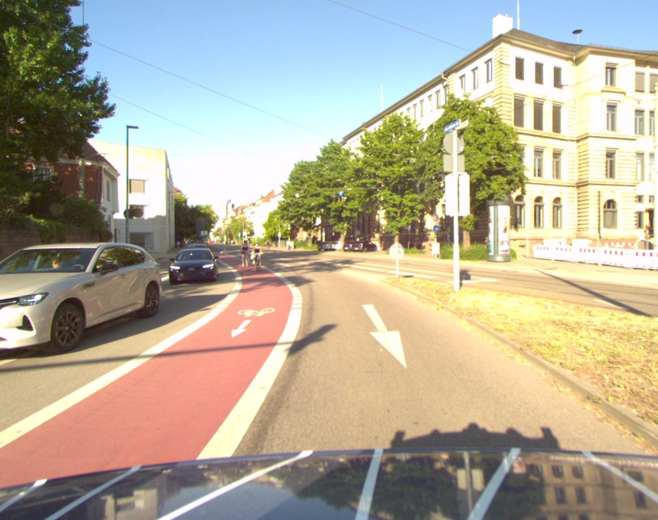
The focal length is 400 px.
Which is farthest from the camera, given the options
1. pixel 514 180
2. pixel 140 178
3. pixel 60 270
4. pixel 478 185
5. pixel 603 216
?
pixel 140 178

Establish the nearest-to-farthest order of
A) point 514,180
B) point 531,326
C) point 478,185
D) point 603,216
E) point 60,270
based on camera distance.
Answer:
point 531,326 < point 60,270 < point 478,185 < point 514,180 < point 603,216

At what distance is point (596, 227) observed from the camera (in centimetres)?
3508

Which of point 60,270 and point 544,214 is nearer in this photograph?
point 60,270

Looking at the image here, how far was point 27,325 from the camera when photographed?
6057mm

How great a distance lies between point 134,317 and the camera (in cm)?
875

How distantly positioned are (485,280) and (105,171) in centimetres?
3372

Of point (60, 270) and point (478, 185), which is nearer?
point (60, 270)

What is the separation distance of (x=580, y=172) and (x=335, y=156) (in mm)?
32339

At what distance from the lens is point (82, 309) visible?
7.07 m

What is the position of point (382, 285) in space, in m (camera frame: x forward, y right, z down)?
(14.62, 2.03, 0.90)

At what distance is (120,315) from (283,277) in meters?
11.7

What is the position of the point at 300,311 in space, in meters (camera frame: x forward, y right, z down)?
(10.14, -0.63, 1.25)

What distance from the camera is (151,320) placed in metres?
9.45

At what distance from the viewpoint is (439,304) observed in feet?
30.3

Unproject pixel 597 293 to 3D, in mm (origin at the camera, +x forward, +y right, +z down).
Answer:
(11330, 8191, 1039)

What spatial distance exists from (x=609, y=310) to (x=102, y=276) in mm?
10931

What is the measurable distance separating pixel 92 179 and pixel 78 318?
30.9 metres

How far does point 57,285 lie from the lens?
6944 mm

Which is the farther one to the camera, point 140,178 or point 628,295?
point 140,178

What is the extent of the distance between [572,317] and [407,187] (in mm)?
35386

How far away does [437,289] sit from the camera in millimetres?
12093

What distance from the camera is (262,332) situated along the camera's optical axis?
7.99 meters
